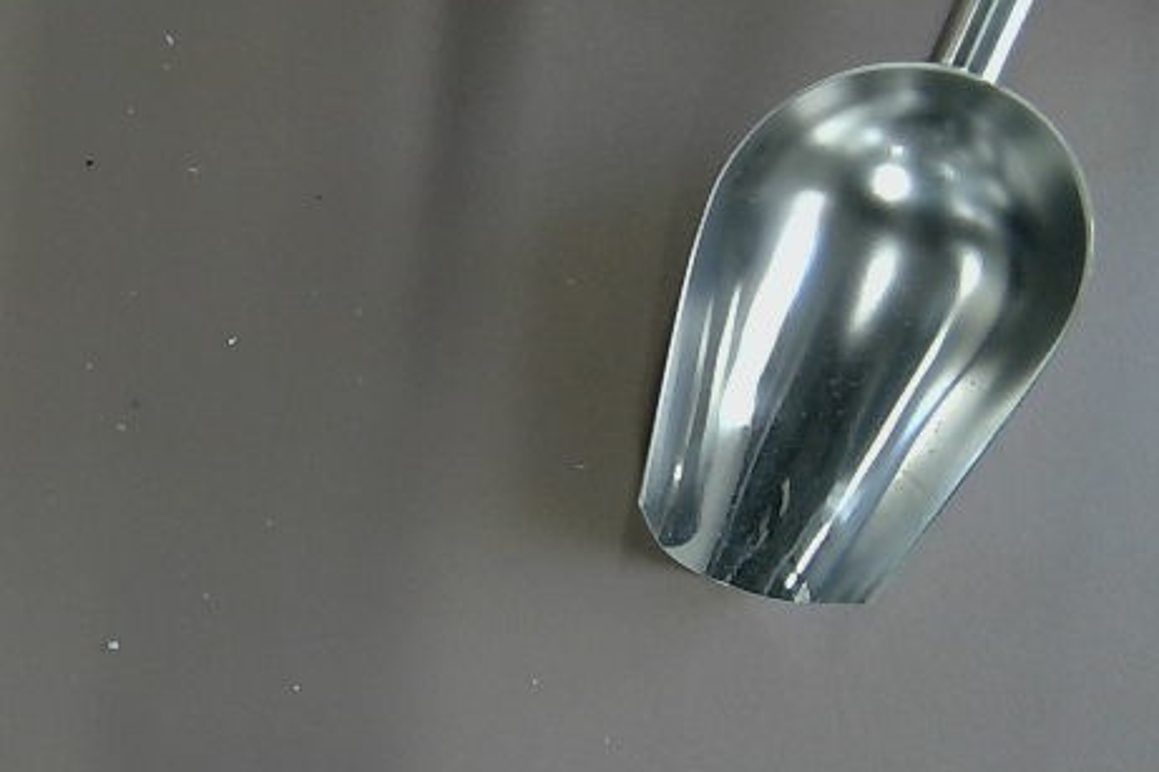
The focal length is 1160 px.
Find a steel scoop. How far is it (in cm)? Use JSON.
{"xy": [871, 350], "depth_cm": 31.0}
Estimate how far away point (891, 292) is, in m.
0.31
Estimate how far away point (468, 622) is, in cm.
33.9
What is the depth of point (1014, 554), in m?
0.33
